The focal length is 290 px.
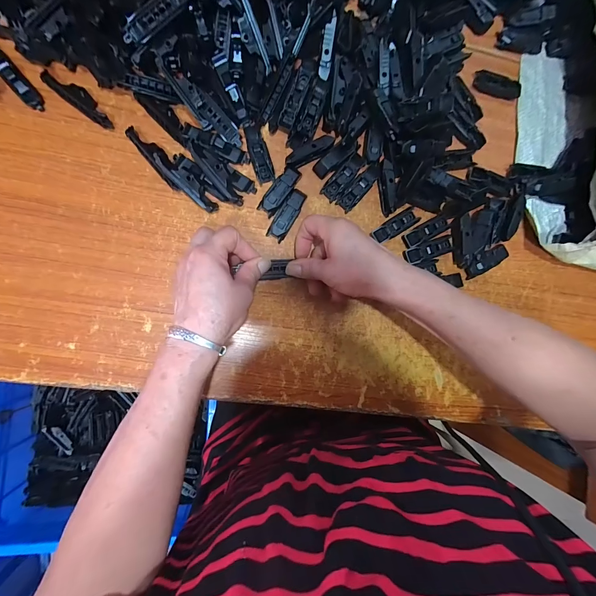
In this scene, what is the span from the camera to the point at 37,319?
0.309 m

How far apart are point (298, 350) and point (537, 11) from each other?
0.547 m

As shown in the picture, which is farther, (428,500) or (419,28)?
(419,28)

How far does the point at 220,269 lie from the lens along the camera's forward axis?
266 mm

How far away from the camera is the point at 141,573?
0.216 metres

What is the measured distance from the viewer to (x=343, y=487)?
0.784 ft

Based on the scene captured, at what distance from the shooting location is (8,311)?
0.305 metres

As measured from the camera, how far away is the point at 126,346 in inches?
12.64

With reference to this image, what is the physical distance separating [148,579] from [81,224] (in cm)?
33.2

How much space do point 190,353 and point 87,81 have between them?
1.100 ft

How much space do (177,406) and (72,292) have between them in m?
0.191

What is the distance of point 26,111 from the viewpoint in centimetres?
31.7

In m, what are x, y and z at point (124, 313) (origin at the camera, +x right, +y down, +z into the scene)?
(-0.191, 0.017, 0.323)

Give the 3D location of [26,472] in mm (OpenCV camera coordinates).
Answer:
(-570, 367, 615)

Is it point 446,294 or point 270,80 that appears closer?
point 446,294

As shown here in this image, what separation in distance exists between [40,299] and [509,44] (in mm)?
674

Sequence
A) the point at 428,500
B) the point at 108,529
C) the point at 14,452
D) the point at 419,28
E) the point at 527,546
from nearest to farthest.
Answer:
the point at 527,546
the point at 108,529
the point at 428,500
the point at 419,28
the point at 14,452

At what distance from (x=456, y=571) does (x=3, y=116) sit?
0.560 m

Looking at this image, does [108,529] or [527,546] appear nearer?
[527,546]

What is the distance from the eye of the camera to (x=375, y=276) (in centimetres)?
26.6

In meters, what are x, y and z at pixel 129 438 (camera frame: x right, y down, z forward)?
(-0.130, 0.109, 0.226)

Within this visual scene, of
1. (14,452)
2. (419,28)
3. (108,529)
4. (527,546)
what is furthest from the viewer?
(14,452)

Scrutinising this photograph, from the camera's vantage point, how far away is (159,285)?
33.1 cm
